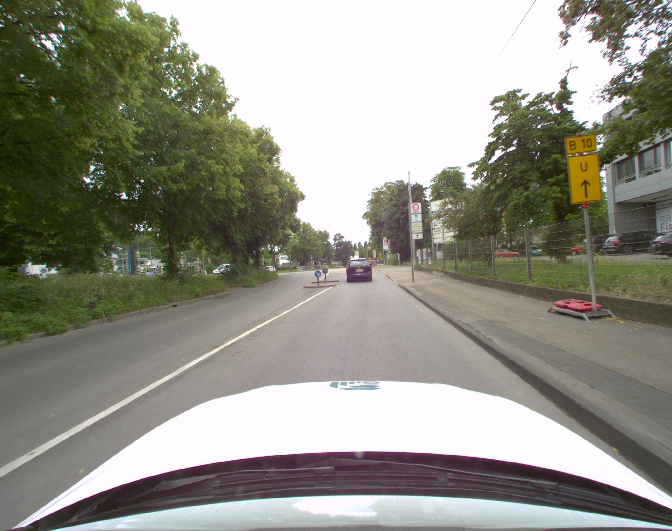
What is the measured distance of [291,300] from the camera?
1316cm

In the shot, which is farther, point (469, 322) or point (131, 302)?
point (131, 302)

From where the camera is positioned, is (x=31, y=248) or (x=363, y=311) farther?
(x=31, y=248)

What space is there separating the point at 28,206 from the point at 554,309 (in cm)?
1879

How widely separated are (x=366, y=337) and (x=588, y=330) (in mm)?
3925

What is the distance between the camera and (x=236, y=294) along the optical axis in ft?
58.6

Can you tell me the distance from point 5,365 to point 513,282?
12.2 meters

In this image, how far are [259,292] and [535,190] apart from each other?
14441 millimetres

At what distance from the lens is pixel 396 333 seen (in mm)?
6523

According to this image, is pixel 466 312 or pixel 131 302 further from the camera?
pixel 131 302

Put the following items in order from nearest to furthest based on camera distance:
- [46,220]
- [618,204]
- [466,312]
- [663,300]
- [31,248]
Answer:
[663,300], [466,312], [46,220], [31,248], [618,204]

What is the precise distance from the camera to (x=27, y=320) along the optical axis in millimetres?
8028

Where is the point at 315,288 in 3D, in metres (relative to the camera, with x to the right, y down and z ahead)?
(-1.10, 1.30, 17.69)

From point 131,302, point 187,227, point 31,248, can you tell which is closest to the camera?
point 131,302

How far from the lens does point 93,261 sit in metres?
24.2

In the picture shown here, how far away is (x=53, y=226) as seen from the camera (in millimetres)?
13981

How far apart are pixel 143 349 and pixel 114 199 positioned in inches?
448

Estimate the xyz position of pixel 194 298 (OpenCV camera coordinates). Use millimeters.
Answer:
(-6743, 1570, 15225)

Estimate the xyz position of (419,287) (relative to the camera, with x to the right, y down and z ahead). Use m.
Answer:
(4.02, 1.02, 14.56)

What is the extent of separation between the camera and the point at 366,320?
314 inches

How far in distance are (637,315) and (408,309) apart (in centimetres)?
539

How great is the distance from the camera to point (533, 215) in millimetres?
11895

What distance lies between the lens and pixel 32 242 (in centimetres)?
1992
